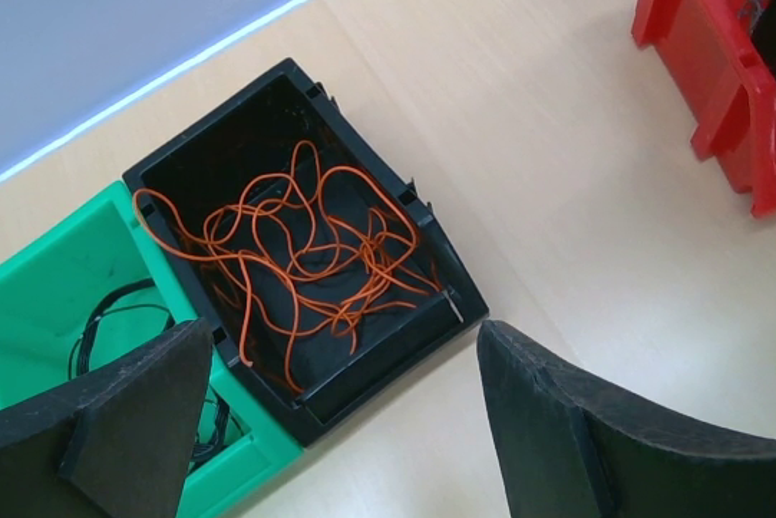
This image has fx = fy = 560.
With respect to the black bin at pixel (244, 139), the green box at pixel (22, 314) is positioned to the left in the frame.
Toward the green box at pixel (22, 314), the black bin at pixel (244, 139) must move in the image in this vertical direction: down.
